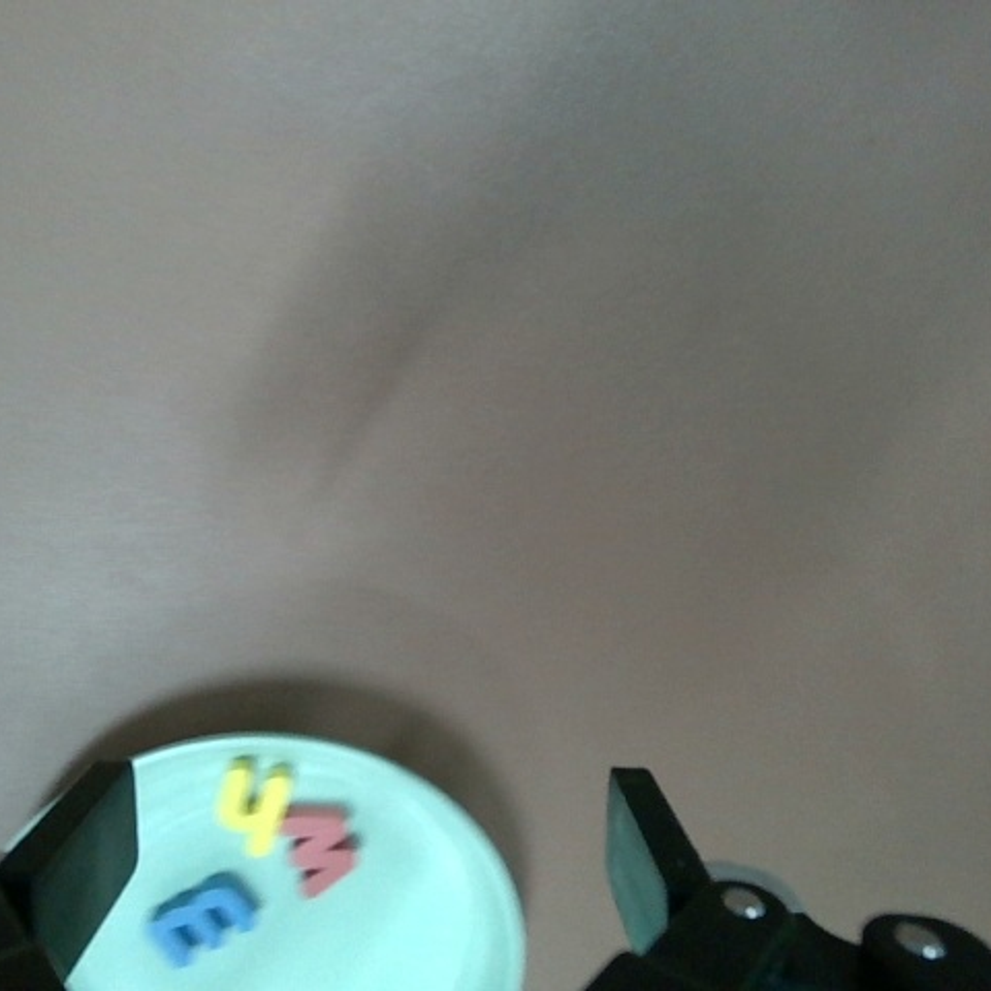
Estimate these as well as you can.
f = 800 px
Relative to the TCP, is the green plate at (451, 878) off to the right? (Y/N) Y
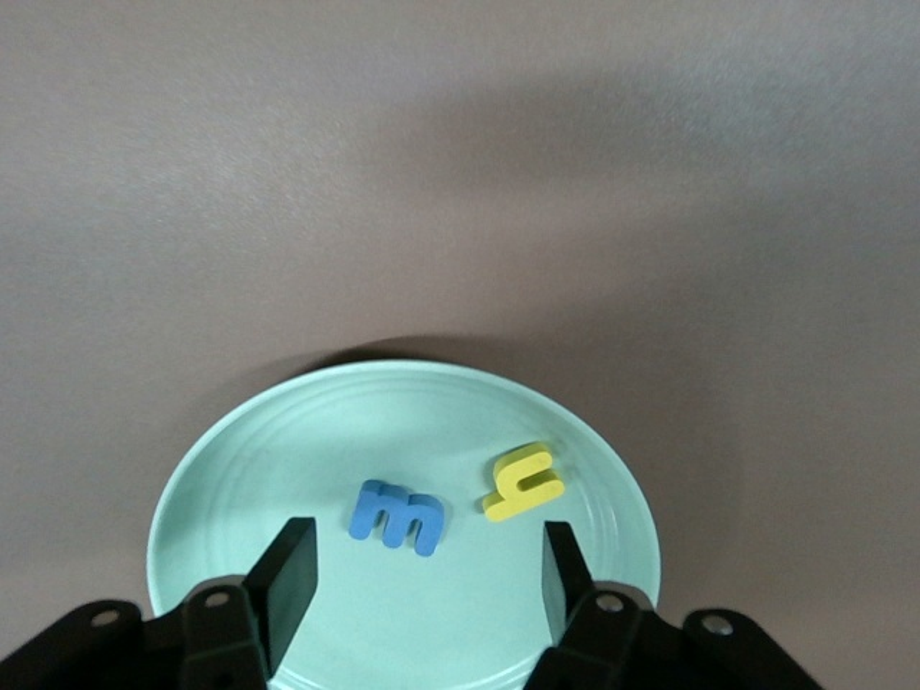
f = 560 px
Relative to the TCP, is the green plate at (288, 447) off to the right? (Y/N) N
